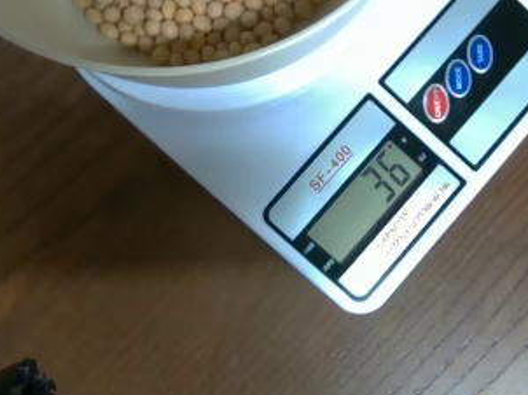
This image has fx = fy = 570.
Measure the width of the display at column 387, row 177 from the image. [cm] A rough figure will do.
2 centimeters
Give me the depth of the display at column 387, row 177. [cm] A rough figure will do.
24 centimeters
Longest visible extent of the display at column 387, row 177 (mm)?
52 millimeters
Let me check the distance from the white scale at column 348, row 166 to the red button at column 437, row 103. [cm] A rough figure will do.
5 centimeters
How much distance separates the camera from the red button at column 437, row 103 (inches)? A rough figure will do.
10 inches
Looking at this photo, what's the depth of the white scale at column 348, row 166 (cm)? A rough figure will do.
24 centimeters
